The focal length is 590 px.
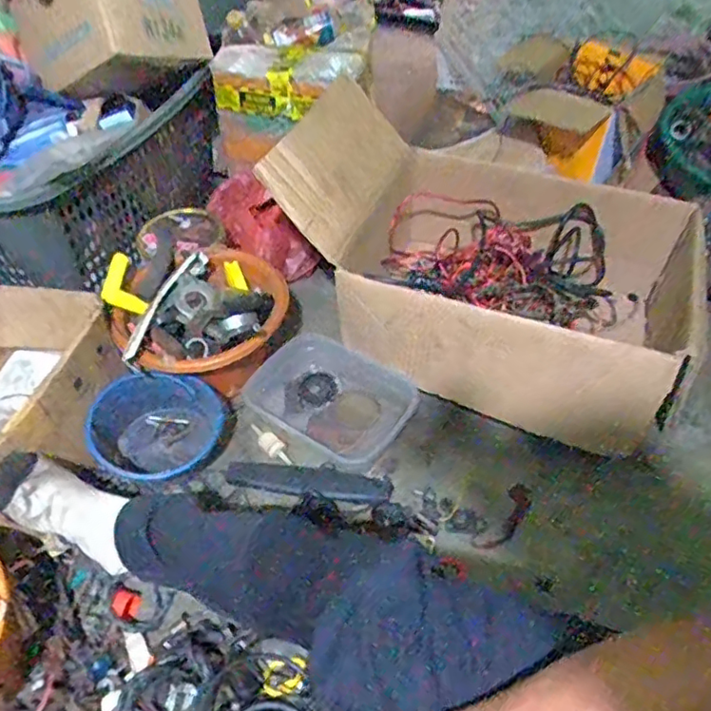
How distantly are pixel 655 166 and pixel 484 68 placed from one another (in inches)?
18.82

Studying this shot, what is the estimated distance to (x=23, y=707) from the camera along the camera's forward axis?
68.0cm

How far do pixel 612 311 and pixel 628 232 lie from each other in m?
0.195

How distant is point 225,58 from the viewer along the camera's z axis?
102.1 cm

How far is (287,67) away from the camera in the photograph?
3.282 ft

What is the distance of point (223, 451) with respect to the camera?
0.897 metres

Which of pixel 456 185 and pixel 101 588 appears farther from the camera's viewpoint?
pixel 456 185

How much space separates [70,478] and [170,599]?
0.202 m

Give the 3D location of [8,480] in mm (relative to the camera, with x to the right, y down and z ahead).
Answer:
(-406, 146, 696)

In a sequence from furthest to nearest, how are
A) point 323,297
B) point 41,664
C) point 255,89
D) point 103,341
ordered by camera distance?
point 323,297
point 255,89
point 103,341
point 41,664

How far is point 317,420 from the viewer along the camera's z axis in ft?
3.179

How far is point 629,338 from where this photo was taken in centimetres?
106.0

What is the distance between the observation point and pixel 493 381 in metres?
0.924

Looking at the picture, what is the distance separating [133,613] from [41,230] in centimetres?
56.3

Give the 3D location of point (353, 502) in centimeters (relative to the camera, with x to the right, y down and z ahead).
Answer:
(-0.3, 20.9, 84.8)

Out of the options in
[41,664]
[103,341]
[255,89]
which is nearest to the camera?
[41,664]

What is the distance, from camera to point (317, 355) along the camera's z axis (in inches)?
39.72

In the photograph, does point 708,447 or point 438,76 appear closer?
point 708,447

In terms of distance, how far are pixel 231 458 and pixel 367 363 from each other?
26.2 centimetres

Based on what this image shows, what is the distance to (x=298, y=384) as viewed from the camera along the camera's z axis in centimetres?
98.5

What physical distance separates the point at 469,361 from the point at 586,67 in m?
0.910

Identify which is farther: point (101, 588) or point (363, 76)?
point (363, 76)

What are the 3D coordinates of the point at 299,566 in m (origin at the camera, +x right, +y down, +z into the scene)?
(-0.073, 0.276, 0.780)
